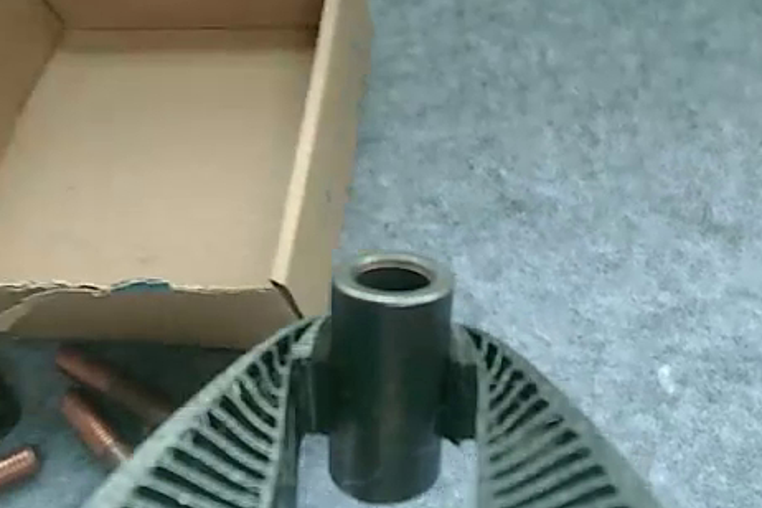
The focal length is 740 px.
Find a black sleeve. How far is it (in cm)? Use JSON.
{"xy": [390, 428], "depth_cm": 11.2}
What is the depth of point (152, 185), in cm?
29.5
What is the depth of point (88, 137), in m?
0.310
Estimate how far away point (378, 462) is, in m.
0.114
